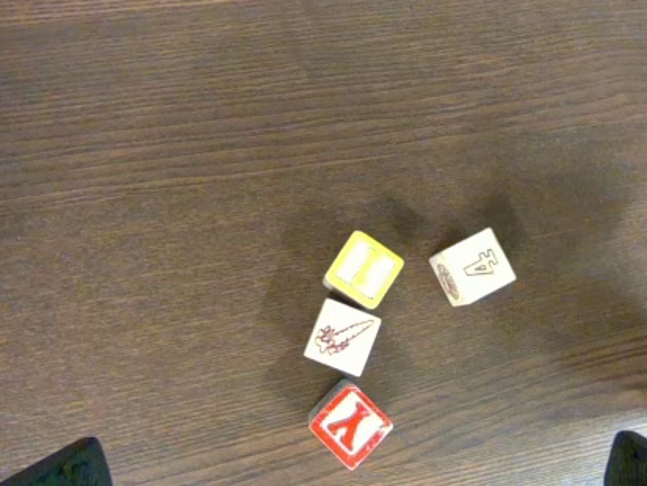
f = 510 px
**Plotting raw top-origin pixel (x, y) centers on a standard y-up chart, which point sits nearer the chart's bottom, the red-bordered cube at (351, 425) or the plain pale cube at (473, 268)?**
the plain pale cube

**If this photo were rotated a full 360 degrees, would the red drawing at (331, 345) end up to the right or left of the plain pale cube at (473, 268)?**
left

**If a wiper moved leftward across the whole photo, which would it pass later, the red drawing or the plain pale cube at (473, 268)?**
the red drawing

